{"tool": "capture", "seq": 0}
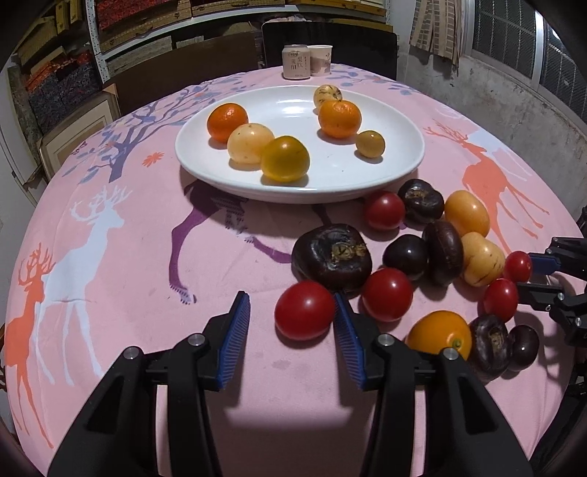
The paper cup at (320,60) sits 42 cm from the camera.
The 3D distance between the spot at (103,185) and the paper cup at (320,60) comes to 53 cm.
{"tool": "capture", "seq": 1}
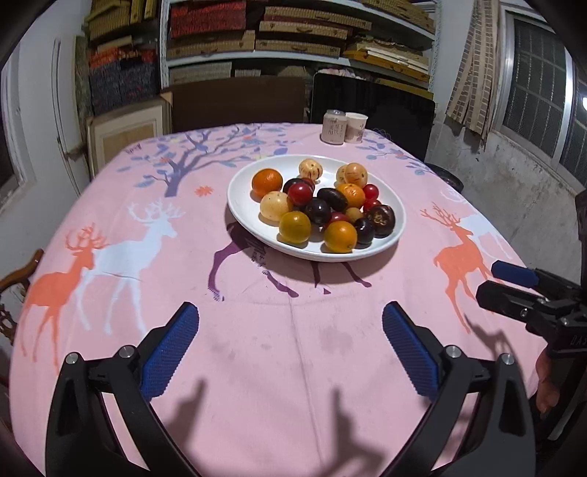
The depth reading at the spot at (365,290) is 24 cm.
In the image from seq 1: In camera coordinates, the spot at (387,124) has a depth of 133 cm.
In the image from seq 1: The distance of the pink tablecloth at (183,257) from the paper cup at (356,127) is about 56 cm.
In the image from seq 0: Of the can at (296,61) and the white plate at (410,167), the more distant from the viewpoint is the can.
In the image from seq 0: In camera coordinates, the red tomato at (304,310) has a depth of 10 cm.
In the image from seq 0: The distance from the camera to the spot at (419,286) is 13 cm.
